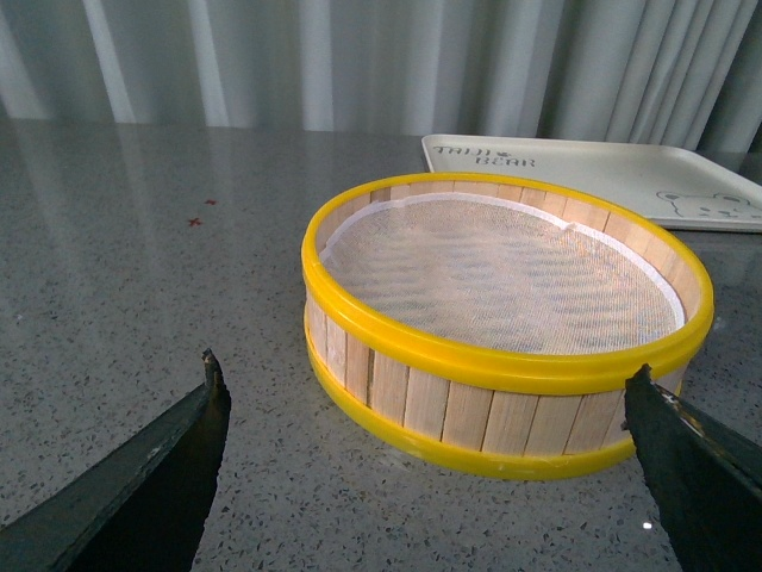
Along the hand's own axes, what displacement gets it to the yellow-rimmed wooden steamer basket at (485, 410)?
Go 33 millimetres right, 66 millimetres down and 63 millimetres forward.
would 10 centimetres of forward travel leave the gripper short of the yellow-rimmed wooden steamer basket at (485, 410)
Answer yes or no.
No.
